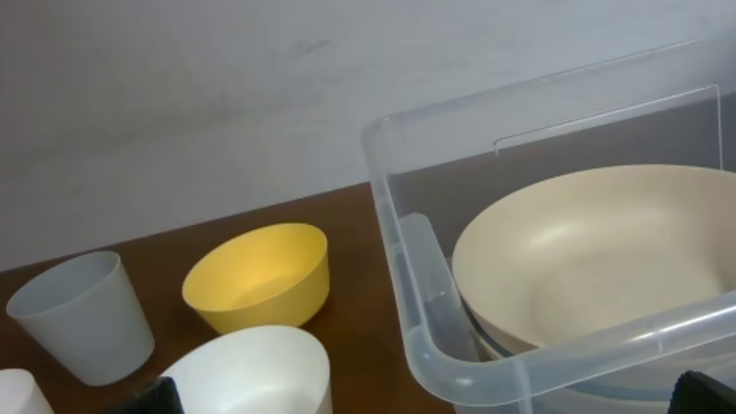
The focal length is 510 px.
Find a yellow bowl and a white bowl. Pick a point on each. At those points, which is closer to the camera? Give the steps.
Yellow bowl: at (260, 281), depth ≈ 44.9 cm
White bowl: at (252, 378), depth ≈ 33.9 cm
Depths: 33.9 < 44.9
Answer: white bowl
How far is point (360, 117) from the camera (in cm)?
60.0
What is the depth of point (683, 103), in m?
0.406
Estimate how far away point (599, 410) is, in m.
0.185
